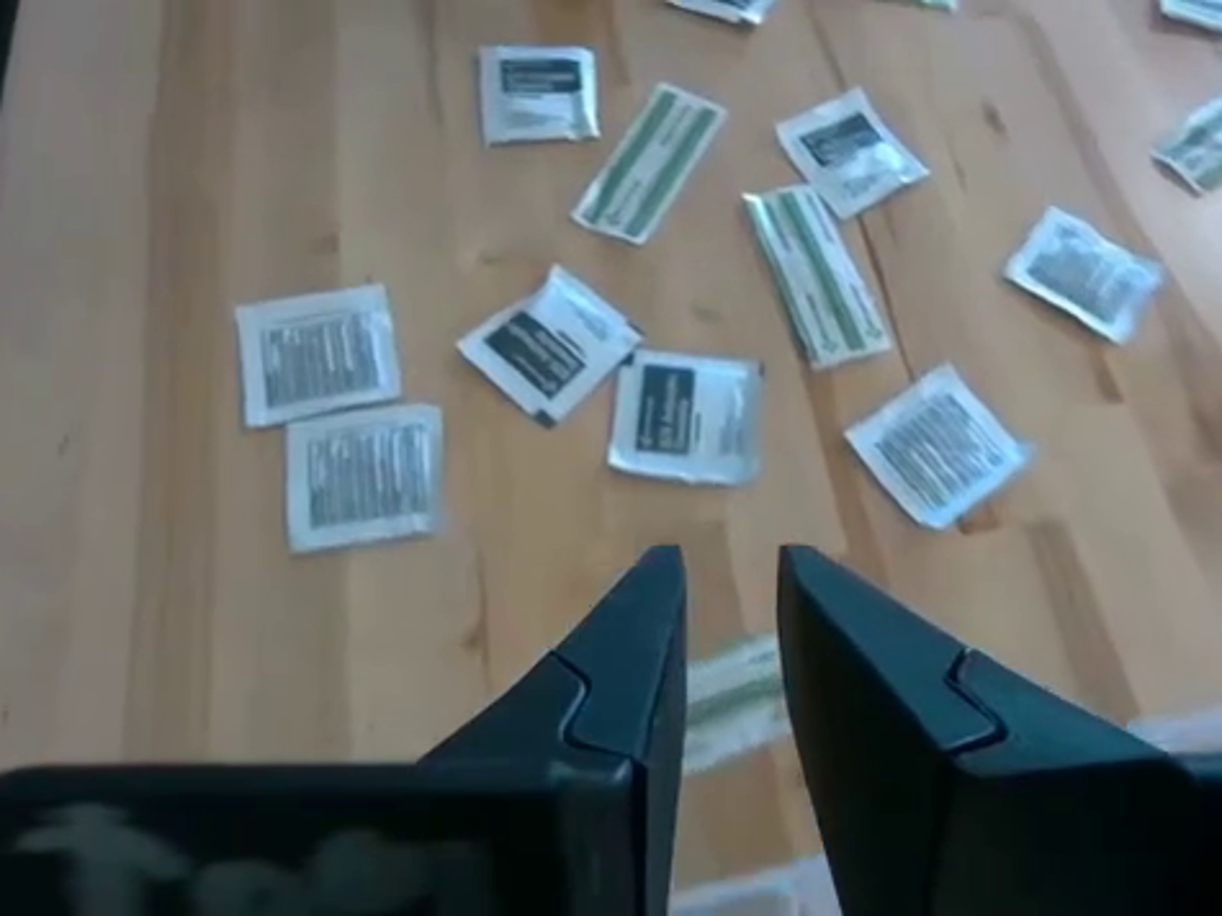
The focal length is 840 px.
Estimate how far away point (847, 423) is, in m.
0.327
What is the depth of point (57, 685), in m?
0.266
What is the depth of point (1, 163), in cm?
34.5
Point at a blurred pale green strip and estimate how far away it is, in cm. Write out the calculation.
Location: (729, 698)
Endpoints: (722, 655), (737, 755)
Size in pixels = sqrt((737 - 722)^2 + (755 - 655)^2) = 101 px
Actual size ≈ 3.2 cm
Depth = focal length * actual size / size in pixels = 840 * 3.2 / 101 = 26.6 cm
